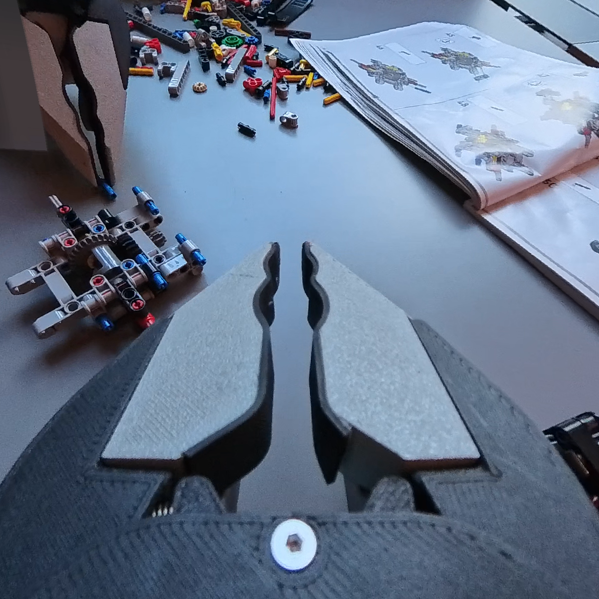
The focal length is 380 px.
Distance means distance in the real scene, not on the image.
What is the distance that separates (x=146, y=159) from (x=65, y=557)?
27.9cm

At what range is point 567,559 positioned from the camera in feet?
0.179

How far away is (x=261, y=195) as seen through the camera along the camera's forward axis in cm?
26.5

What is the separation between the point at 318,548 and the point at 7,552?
42 mm

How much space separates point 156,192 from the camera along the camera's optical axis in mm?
261

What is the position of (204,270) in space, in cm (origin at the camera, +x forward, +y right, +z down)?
(22.6, -5.7, -1.8)

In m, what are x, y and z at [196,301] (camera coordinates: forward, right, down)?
(0.101, -0.028, 0.000)

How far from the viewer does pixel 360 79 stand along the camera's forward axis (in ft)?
1.127

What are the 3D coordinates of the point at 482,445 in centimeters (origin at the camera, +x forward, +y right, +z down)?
(6.9, 3.2, 2.5)

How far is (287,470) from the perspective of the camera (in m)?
0.170

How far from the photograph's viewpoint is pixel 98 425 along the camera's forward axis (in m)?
0.070

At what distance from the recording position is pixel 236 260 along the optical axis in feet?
0.761

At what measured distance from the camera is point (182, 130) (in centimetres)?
30.2

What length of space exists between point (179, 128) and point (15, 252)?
6.06 inches

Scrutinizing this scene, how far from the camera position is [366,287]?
4.26 inches
